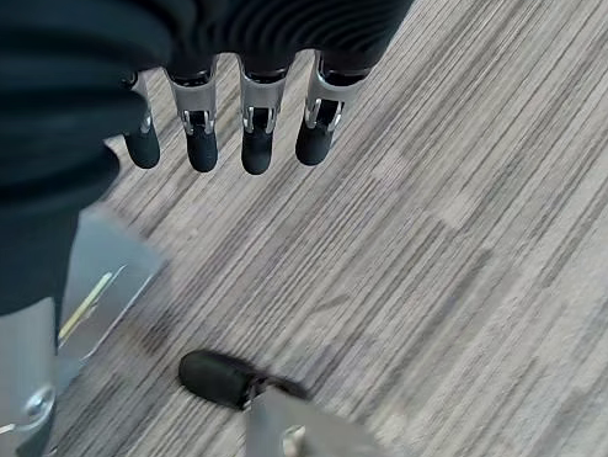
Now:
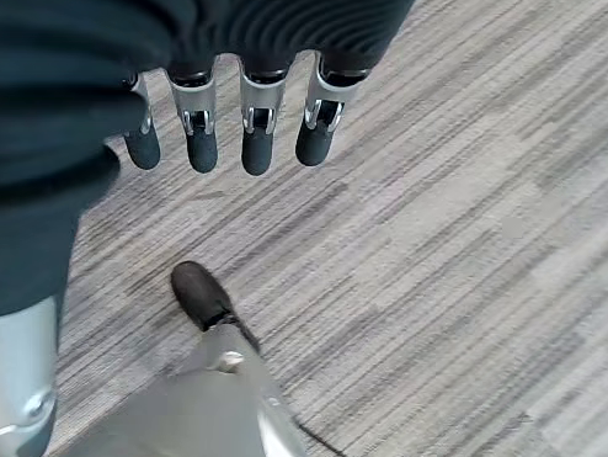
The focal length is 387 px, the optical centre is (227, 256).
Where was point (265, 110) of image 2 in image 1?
on the gripper
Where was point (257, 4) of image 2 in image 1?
on the gripper
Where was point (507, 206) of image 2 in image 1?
out of view
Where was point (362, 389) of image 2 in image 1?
out of view
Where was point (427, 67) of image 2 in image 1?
[539, 99]
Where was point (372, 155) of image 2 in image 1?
[512, 213]
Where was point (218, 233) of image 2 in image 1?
[363, 348]
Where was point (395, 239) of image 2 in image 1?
[576, 302]
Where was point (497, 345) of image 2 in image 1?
out of view
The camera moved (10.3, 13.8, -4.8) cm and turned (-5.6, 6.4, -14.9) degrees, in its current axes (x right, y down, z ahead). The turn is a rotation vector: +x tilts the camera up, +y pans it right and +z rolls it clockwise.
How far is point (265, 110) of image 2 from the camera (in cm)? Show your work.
Same point in image 1: it moves with the camera, so can't triangulate
Depth ≈ 14.7 cm
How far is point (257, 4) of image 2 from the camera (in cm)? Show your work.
Same point in image 1: it moves with the camera, so can't triangulate
Depth ≈ 6.1 cm
